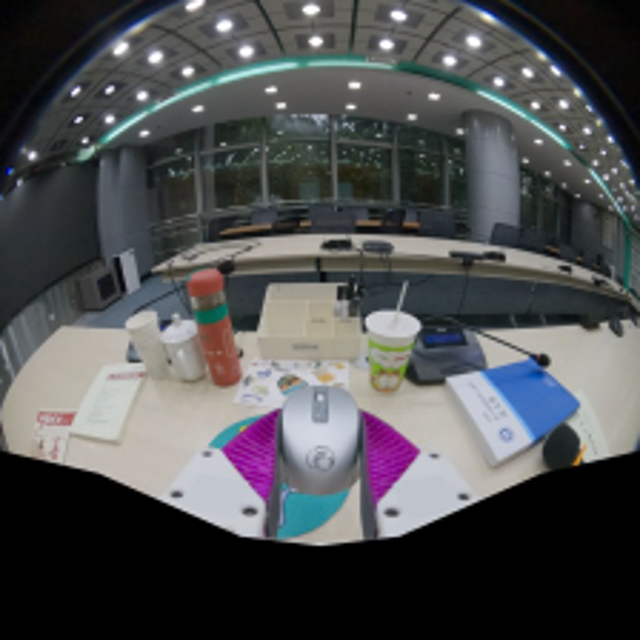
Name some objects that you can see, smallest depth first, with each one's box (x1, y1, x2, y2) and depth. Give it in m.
- teal mouse pad: [209, 417, 349, 540]; 0.238 m
- white paper cup: [366, 311, 420, 391]; 0.367 m
- red thermos bottle: [189, 269, 243, 386]; 0.379 m
- white paper cup: [126, 311, 169, 380]; 0.412 m
- white ceramic mug: [160, 314, 206, 383]; 0.417 m
- sticker sheet: [234, 360, 349, 409]; 0.470 m
- beige desk organizer: [257, 283, 360, 360]; 0.553 m
- black conference microphone: [449, 251, 506, 266]; 1.436 m

